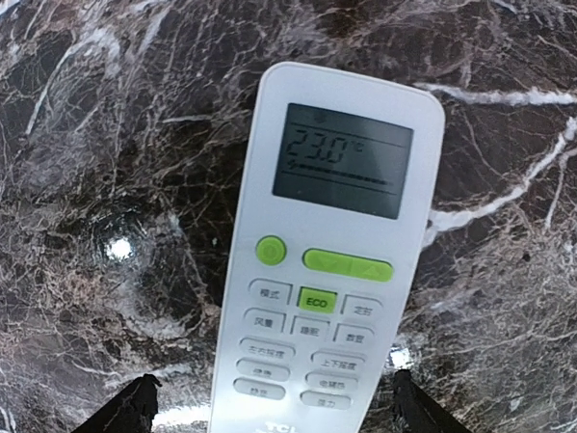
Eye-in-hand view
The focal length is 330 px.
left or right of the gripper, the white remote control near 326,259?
Right
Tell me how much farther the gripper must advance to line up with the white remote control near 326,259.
1.8 cm
